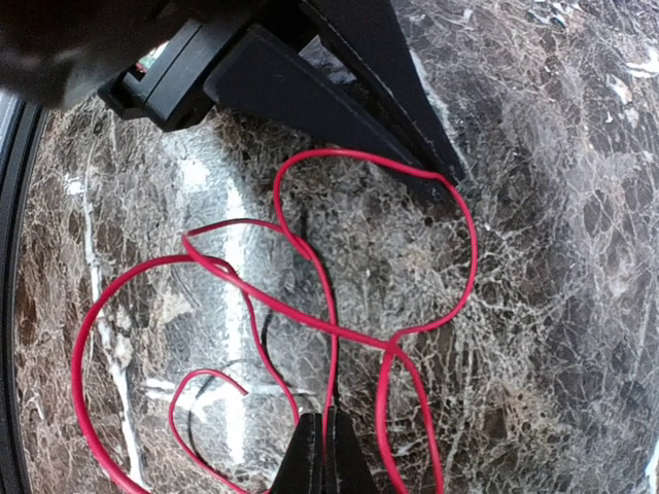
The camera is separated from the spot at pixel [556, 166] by 11 cm.
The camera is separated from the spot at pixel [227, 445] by 12 cm.
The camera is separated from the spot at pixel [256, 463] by 11 cm.
